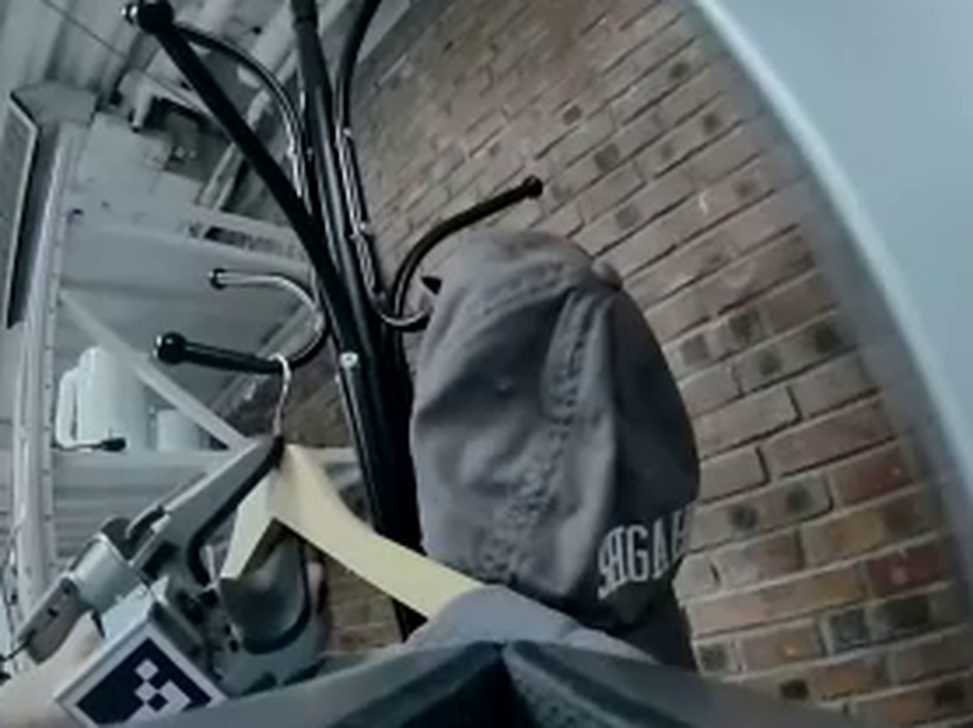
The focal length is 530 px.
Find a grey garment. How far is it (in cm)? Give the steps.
Position in the image: (547, 432)
Edges: (410, 437), (697, 448)
Size in pixels = sqrt((697 - 410)**2 + (448 - 437)**2) = 287 px
True size ~ 12.7 cm
Depth = focal length * true size / size in pixels = 530 * 12.7 / 287 = 23.5 cm
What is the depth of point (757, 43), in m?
0.14
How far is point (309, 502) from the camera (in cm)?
27.2
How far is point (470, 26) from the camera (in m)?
1.06
